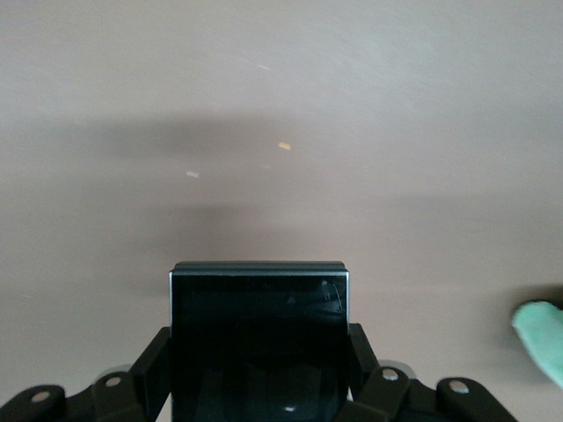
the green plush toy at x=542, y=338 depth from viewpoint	0.303 m
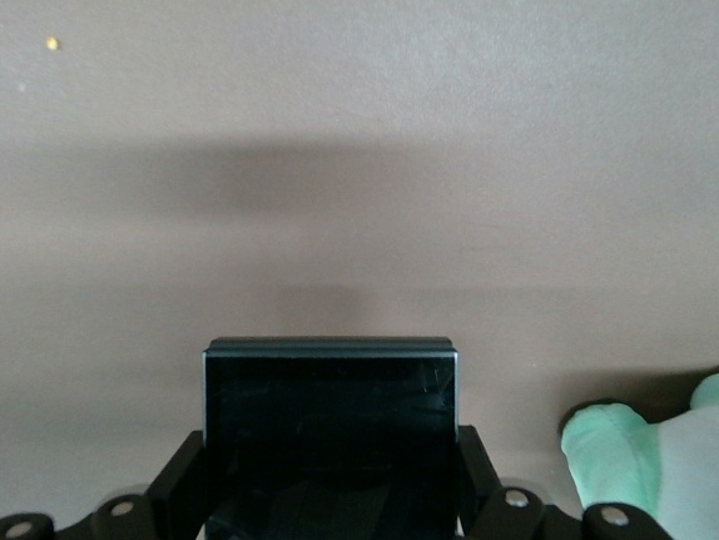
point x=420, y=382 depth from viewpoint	0.139 m
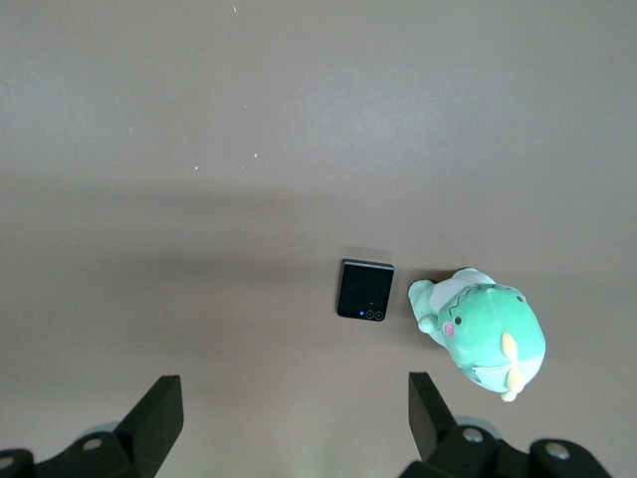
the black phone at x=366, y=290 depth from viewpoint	0.543 m
